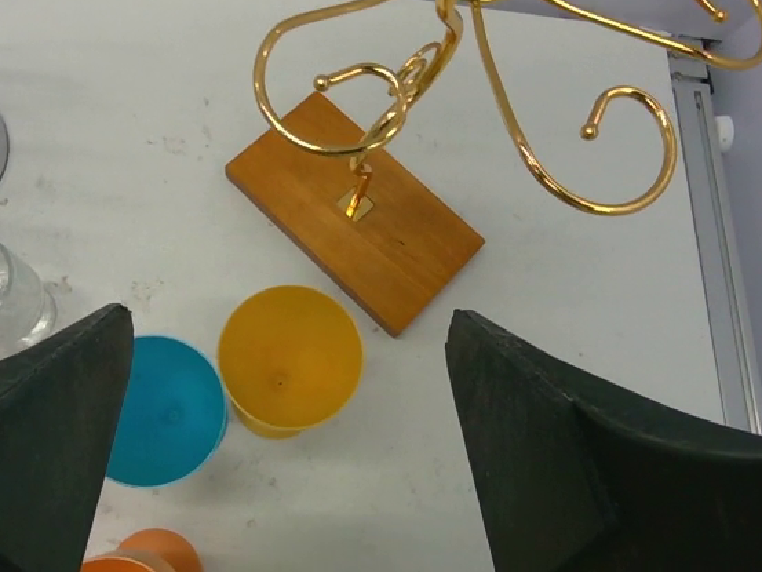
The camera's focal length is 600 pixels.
my fingertips and the wooden block at pixel (394, 254), less than 20 centimeters apart? Answer yes or no.
no

